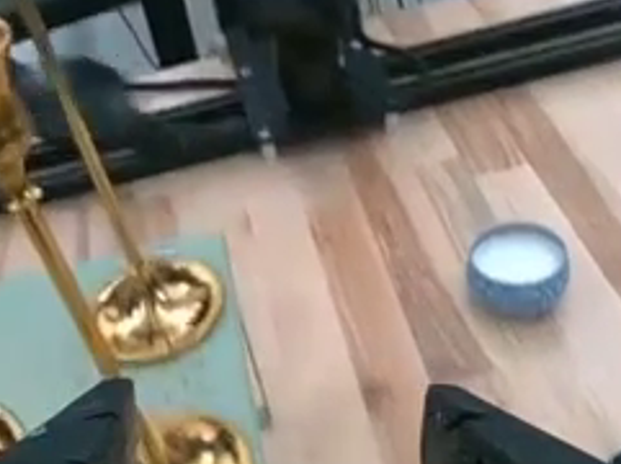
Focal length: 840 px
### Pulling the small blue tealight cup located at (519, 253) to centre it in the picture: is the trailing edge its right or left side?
right

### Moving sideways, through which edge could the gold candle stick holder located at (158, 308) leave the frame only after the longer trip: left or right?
right

